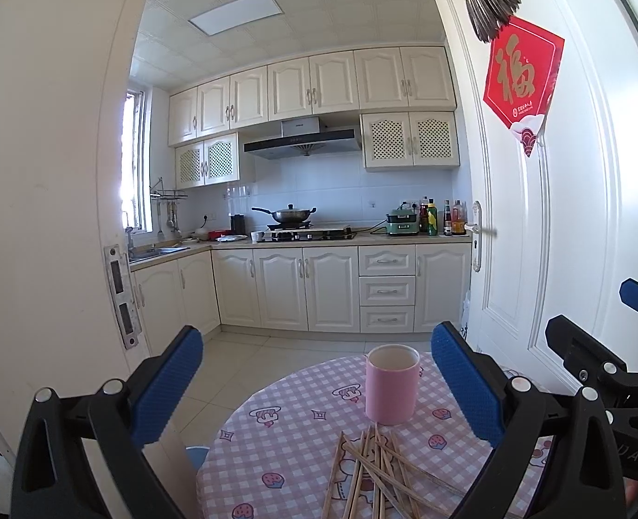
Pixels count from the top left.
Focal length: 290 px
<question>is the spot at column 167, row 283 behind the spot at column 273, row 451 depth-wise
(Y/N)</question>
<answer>Y</answer>
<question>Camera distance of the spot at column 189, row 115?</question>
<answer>approx. 2.3m</answer>
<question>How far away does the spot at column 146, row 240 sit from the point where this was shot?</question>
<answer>approx. 2.2m</answer>
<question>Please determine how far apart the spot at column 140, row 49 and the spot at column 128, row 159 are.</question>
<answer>approx. 1.0m</answer>
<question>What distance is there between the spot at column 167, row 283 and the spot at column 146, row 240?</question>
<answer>approx. 0.7m</answer>
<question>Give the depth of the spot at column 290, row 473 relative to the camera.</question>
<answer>approx. 0.3m</answer>
